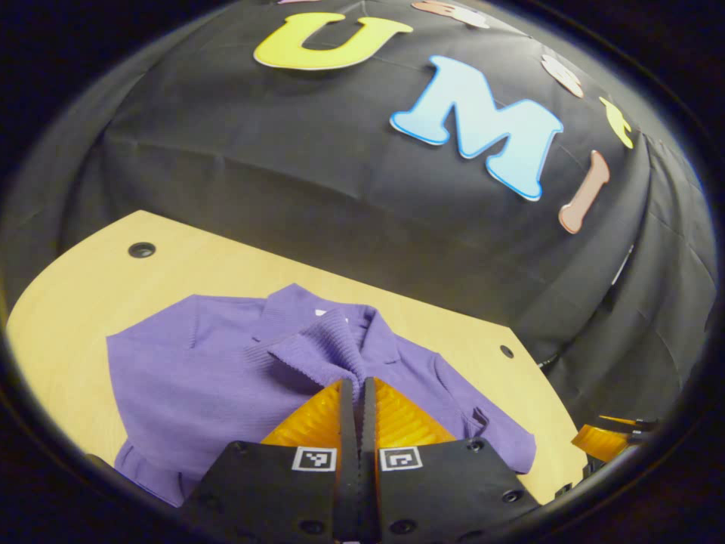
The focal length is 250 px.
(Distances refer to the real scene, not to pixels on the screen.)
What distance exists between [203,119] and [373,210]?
17.85 inches

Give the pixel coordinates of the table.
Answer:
[86,287]

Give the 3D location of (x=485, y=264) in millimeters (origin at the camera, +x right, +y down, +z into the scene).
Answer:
(285, -22, 510)

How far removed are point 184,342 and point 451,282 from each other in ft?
1.744

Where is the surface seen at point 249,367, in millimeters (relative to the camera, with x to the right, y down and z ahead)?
(-107, 102, 194)

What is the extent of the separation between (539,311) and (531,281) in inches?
5.19

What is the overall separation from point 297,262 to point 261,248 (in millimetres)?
90

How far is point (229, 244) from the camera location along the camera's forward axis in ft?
1.518

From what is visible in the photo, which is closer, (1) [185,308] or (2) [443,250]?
(1) [185,308]

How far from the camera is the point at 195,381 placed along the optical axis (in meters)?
0.154

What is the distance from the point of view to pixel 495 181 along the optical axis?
41.6 centimetres

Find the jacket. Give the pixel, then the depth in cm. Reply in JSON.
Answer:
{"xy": [214, 377], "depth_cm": 16.8}

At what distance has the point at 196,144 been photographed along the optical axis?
0.361 m

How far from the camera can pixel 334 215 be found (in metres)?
0.468

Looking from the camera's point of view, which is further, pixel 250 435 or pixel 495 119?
pixel 495 119

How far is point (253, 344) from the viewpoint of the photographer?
0.730 feet

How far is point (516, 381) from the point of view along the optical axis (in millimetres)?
390

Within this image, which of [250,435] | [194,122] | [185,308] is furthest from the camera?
[194,122]

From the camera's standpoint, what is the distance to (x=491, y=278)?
529mm
